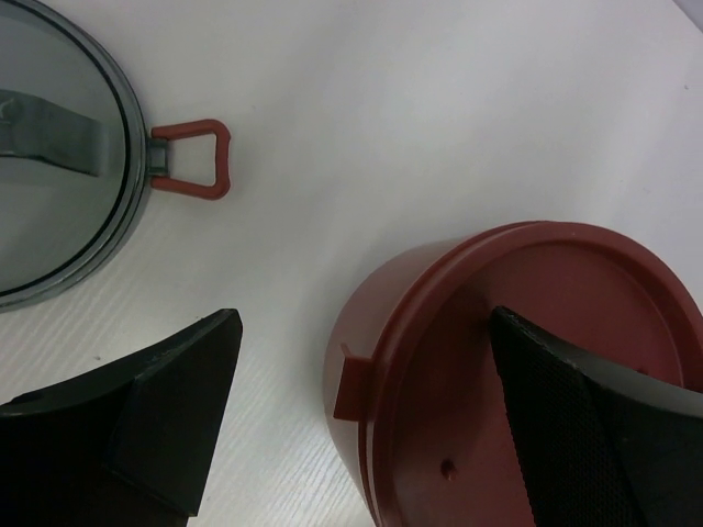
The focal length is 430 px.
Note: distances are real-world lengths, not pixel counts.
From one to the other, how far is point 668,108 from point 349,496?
32.4 cm

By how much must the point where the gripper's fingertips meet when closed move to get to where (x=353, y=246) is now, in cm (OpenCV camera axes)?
(-0.3, -2.9, 8.3)

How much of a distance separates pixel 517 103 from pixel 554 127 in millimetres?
29

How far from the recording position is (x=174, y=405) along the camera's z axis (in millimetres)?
101

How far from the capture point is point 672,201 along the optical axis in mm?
290

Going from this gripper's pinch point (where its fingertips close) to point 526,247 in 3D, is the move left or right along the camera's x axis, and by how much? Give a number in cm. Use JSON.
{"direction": "right", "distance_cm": 5.6}

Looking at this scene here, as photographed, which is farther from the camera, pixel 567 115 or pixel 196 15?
pixel 567 115

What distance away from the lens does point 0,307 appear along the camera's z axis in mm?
181

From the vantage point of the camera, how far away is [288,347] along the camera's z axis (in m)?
0.22

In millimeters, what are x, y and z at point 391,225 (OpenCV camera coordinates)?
(19, -21, 238)

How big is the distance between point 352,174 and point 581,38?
0.18 m

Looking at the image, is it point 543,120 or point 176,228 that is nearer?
point 176,228

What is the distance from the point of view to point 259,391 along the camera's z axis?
218 mm

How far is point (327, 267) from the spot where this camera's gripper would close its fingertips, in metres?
0.08

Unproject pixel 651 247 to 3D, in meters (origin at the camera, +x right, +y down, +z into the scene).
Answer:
(0.197, -0.011, 0.284)

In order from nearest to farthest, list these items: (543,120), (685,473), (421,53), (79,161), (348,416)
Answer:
1. (685,473)
2. (348,416)
3. (79,161)
4. (421,53)
5. (543,120)

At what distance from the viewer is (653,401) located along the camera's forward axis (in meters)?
0.07

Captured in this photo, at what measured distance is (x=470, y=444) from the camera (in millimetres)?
144

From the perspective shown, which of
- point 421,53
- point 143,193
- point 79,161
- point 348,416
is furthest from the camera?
point 421,53

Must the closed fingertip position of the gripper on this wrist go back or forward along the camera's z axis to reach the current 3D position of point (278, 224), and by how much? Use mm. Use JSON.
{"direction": "forward", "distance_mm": 73}

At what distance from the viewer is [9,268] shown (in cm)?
18.1

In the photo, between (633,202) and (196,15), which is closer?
(196,15)

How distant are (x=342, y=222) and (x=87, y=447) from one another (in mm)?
173

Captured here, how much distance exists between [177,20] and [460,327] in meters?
0.20

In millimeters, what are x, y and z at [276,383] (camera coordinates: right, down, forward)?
(-42, 61, 220)

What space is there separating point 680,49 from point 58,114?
0.38 metres

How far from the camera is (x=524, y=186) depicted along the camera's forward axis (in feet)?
0.85
